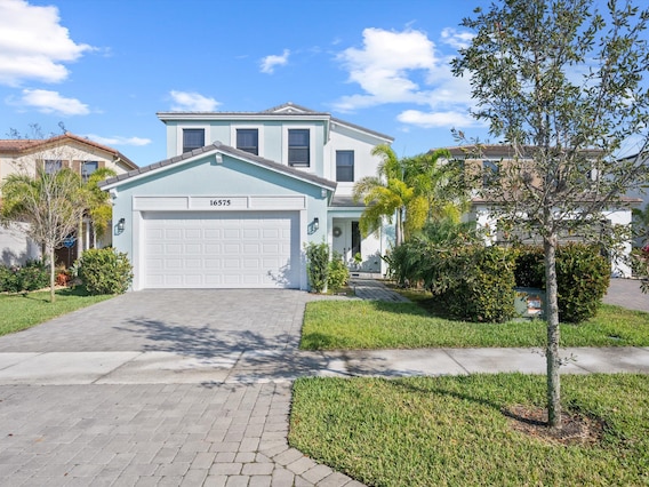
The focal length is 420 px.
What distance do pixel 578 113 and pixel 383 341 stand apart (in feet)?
14.7

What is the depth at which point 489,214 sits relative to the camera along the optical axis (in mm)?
4061

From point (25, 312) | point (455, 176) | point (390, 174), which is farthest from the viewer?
point (390, 174)

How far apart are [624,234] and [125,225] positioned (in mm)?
13150

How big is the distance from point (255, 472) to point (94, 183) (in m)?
17.6

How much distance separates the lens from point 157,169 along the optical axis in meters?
13.3

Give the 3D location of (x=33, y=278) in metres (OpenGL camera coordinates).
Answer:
(-10.54, -1.26, -15.21)

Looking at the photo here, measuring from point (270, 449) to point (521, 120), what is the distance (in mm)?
3822

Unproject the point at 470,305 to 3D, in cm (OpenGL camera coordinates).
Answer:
(293, -125, -855)

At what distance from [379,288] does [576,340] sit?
7.55 meters

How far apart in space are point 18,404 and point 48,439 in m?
1.23

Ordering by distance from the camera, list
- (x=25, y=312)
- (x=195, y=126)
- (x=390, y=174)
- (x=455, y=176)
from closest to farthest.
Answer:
1. (x=455, y=176)
2. (x=25, y=312)
3. (x=390, y=174)
4. (x=195, y=126)

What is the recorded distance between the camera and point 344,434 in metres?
3.79

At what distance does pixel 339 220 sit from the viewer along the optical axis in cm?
2049

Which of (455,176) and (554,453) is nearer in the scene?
(554,453)

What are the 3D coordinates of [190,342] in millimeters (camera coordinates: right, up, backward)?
(-2339, -1720, -7338)

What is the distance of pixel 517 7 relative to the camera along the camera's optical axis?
4.03 meters

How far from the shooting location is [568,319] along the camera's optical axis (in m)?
8.71

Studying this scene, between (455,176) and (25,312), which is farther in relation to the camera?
(25,312)

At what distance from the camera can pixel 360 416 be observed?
13.6 ft

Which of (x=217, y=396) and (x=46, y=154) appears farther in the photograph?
(x=46, y=154)

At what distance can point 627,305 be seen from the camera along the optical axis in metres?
11.5

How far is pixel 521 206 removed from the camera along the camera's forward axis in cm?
393
